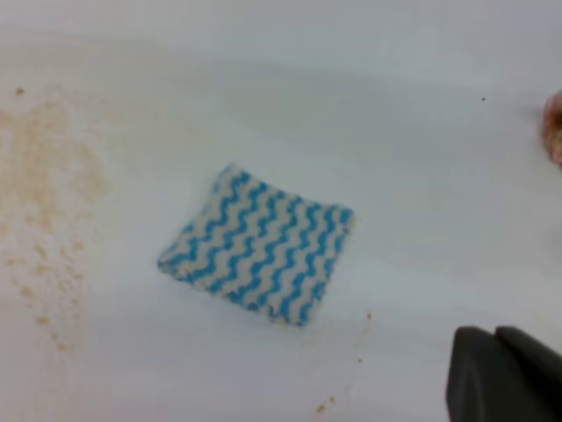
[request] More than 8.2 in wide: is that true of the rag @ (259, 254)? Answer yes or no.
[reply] No
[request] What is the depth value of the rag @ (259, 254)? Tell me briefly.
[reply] The estimated depth of the rag @ (259, 254) from the camera is 13.2 in.
